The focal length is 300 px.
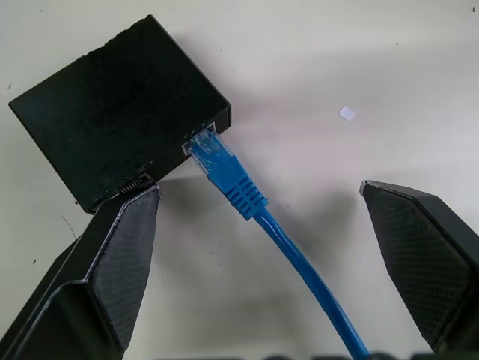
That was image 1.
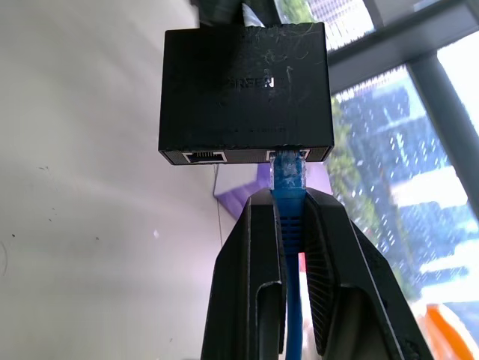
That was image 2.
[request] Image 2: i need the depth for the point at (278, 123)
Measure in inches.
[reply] 3.9
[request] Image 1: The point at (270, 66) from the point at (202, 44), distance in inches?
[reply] 1.2
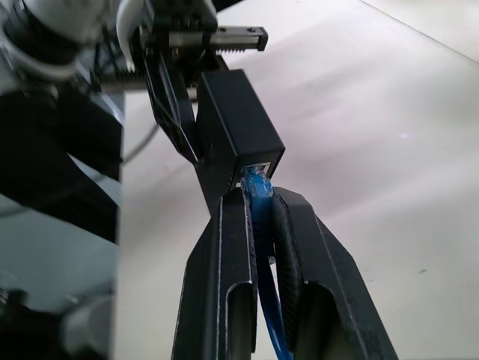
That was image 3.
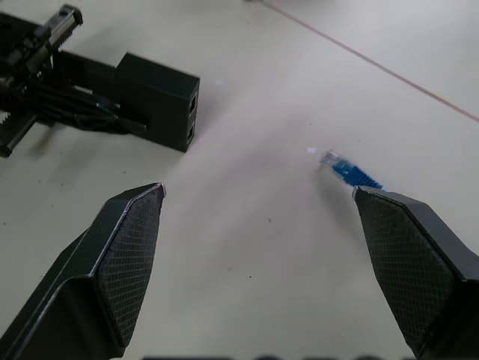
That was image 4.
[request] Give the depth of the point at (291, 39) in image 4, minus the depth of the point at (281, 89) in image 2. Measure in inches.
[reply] 5.7
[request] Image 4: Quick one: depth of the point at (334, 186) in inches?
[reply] 7.1
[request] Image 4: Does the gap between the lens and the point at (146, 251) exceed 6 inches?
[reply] no
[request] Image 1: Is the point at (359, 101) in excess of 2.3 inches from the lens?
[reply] yes
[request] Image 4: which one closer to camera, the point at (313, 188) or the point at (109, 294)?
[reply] point at (109, 294)
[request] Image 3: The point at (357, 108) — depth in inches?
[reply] 11.3
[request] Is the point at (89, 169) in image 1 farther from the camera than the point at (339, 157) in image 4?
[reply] no
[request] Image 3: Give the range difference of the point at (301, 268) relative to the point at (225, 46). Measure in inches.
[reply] -4.2
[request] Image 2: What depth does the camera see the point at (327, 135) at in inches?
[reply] 3.8
